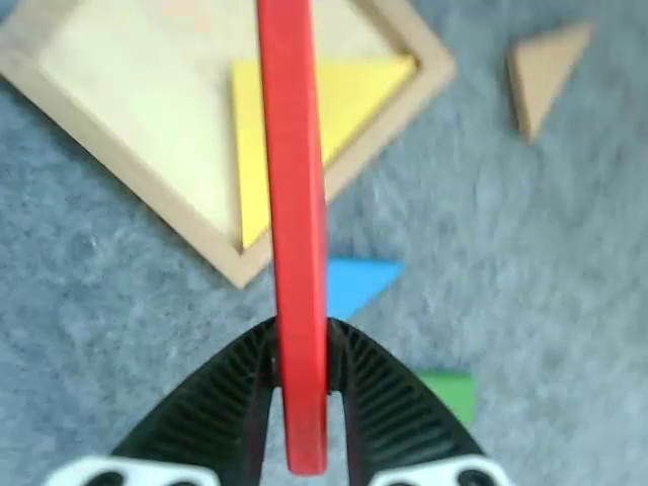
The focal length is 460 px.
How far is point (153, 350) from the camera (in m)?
0.191
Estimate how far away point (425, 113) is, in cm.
18.8
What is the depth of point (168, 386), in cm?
19.5
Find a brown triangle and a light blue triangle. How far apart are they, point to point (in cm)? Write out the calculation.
Brown triangle: at (546, 68), depth ≈ 18.1 cm
Light blue triangle: at (355, 282), depth ≈ 18.8 cm
Difference across the image ≈ 11.4 cm
Depth difference = 18.8 − 18.1 = 0.7 cm
Total distance = √(difference across the image² + depth difference²) = √(11.4² + 0.7²) = 11.4 cm
